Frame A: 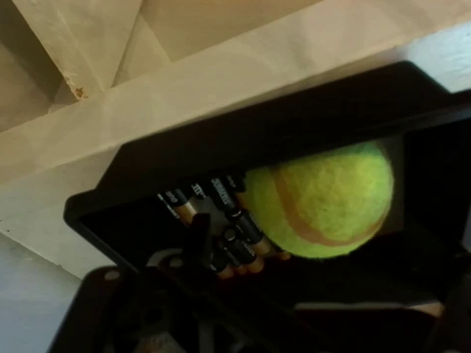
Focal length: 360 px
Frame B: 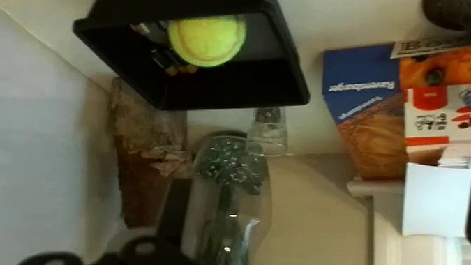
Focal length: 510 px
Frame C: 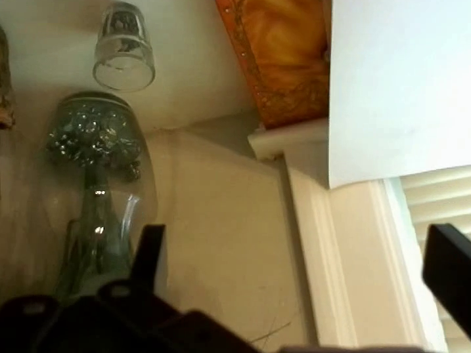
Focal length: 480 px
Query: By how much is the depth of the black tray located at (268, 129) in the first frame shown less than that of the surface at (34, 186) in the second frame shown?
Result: 39.2 cm
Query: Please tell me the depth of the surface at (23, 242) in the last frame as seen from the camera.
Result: 52.3 cm
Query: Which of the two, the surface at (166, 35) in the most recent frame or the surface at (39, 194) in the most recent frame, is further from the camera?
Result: the surface at (39, 194) in the most recent frame
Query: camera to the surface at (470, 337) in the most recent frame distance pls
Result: 13.6 cm
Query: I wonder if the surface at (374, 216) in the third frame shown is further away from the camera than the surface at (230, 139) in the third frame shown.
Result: no
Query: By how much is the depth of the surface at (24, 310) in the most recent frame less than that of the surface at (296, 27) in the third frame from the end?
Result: 6.5 cm
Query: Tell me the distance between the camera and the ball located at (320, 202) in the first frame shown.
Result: 13.3 cm
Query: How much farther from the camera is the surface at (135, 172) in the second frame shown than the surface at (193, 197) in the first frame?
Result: 37.2 cm
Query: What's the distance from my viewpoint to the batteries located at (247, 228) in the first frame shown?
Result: 21.7 cm
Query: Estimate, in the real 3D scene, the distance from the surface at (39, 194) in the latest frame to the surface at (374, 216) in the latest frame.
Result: 36.2 cm
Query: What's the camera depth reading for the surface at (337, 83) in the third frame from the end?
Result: 14.2 cm
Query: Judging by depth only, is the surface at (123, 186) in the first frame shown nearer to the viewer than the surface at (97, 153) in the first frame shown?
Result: yes
